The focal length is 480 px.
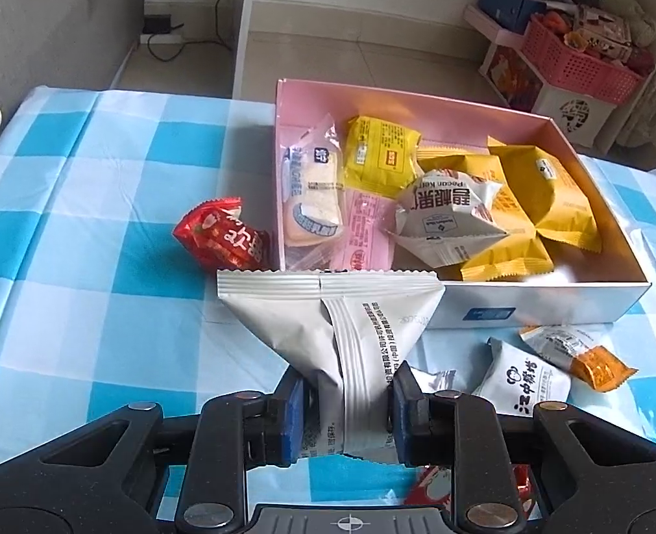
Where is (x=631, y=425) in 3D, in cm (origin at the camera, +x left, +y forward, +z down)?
(-19.7, 26.1, 10.6)

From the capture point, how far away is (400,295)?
0.155 meters

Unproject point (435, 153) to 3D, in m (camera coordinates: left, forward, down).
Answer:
(-0.079, 0.346, -0.084)

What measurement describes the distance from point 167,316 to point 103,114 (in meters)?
0.198

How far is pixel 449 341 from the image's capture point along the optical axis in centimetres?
28.6

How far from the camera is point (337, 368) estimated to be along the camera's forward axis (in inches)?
5.21

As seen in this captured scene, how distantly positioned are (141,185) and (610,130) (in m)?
1.221

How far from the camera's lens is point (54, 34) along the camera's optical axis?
487 millimetres

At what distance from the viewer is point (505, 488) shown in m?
0.066

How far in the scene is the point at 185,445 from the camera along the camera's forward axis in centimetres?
8.9

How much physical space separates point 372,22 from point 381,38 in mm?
59

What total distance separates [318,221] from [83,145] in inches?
7.70

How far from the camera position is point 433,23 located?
1231 millimetres

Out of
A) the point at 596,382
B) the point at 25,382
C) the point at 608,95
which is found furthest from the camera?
the point at 608,95

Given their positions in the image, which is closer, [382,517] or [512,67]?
[382,517]

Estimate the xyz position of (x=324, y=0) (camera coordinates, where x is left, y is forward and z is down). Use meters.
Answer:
(0.017, 1.157, -0.708)

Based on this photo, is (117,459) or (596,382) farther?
(596,382)

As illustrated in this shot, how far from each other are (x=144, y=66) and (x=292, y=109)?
2.524 feet

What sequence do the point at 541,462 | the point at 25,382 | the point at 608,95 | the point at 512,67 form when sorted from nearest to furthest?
the point at 541,462 < the point at 25,382 < the point at 608,95 < the point at 512,67

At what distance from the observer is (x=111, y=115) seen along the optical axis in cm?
35.1

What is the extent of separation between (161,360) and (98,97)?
0.823 feet

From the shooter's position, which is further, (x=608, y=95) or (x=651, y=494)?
(x=608, y=95)

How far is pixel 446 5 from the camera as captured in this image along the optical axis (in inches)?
47.17
